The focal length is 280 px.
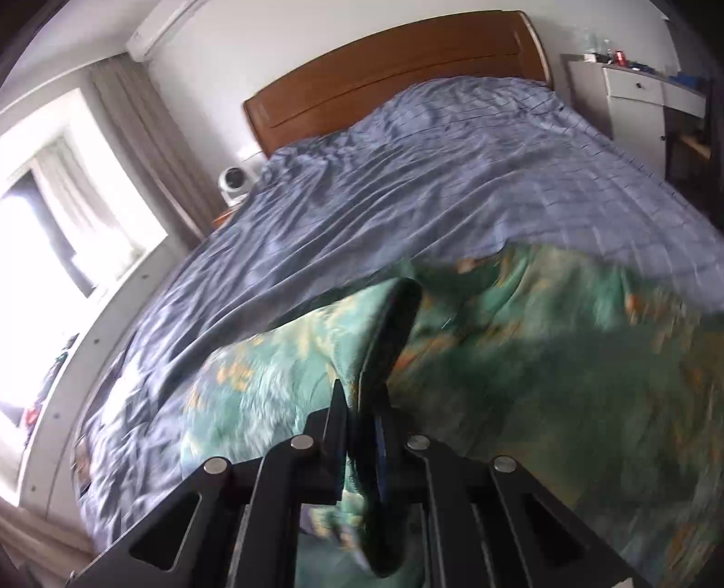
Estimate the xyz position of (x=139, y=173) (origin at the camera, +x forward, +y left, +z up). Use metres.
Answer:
(1.460, 1.637, 0.934)

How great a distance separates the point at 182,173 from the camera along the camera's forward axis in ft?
5.721

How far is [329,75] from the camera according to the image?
123.0 cm

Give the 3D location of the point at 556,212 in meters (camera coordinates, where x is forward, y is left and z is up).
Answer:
(0.353, -0.306, 0.133)

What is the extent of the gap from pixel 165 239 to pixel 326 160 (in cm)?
150.7

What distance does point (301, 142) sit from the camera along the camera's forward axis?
134.5 centimetres

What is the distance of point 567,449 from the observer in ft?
0.442

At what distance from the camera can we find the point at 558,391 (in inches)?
6.61

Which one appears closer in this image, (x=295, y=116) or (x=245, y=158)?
(x=295, y=116)

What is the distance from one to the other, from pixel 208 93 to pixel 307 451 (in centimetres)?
232.9

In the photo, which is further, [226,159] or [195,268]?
[226,159]

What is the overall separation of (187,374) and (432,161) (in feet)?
2.501

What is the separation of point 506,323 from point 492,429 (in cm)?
10.3

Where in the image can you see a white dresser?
(635, 104)

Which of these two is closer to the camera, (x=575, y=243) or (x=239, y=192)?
(x=575, y=243)

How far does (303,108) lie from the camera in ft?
4.531

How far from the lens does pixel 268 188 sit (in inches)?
46.10

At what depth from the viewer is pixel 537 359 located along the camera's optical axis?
19.5cm

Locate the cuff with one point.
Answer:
[387,343]
